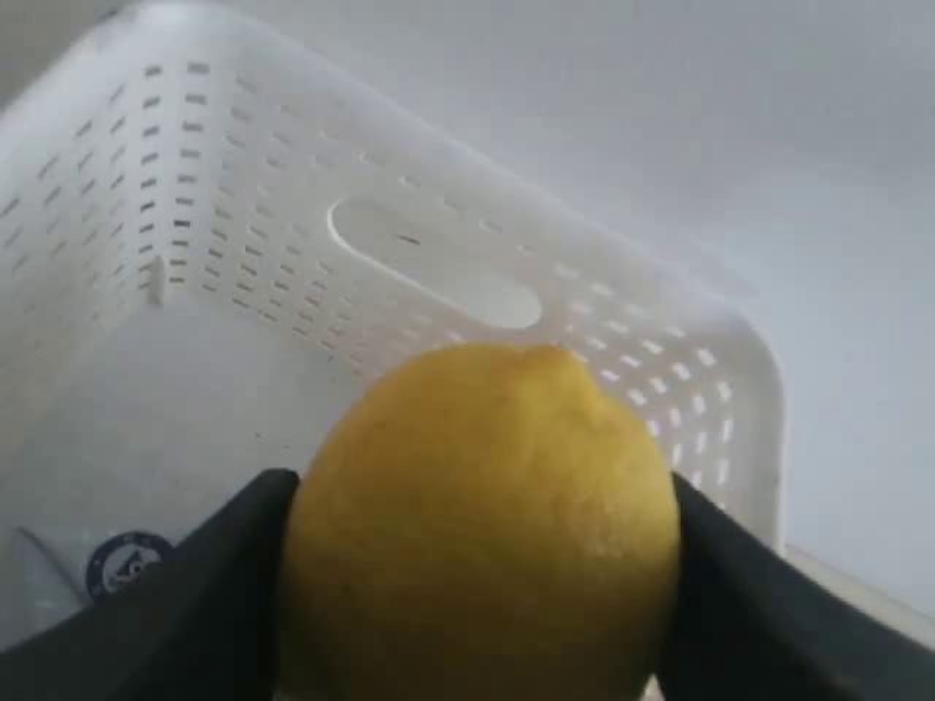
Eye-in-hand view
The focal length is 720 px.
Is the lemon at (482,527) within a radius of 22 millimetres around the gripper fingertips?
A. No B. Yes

A.

